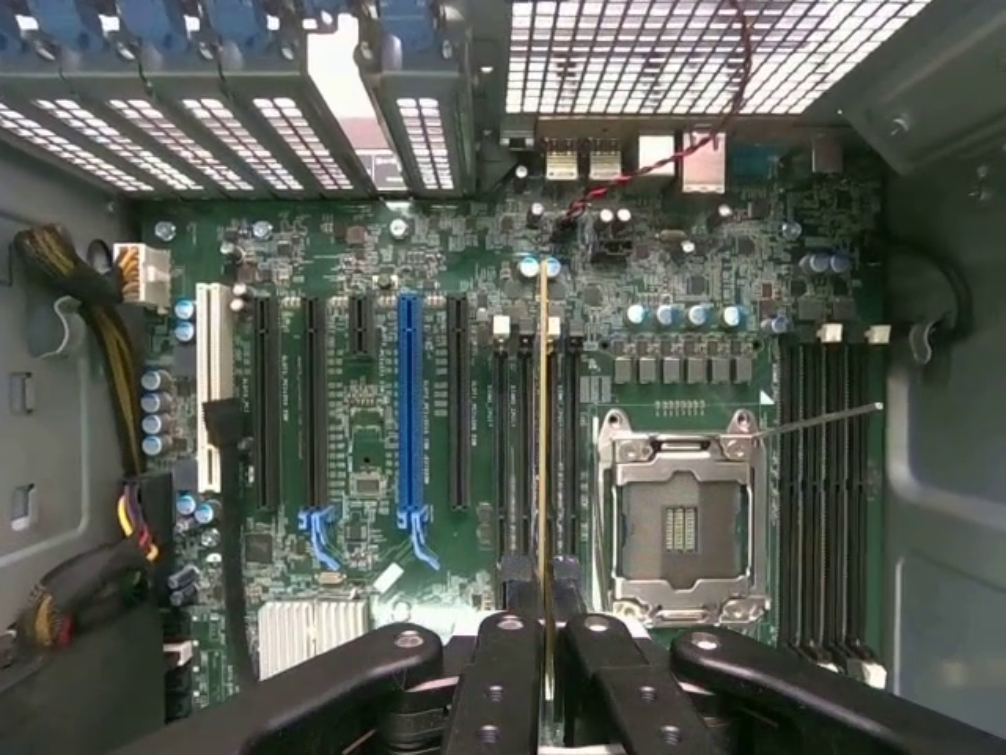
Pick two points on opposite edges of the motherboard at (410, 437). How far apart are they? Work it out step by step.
True size ~ 30.4 cm
Edges: (152, 456), (856, 406)
Size in pixels = sqrt((856 - 152)**2 + (456 - 406)**2) = 706 px
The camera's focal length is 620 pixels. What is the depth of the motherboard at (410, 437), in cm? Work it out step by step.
Distance from the camera = focal length * true size / size in pixels = 620 * 30.4 / 706 = 26.7 cm
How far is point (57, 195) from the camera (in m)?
0.221
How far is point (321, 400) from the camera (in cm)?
26.3
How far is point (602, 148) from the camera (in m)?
0.250
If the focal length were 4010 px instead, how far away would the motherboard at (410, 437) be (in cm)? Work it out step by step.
Distance from the camera = focal length * true size / size in pixels = 4010 * 30.4 / 706 = 172.7 cm
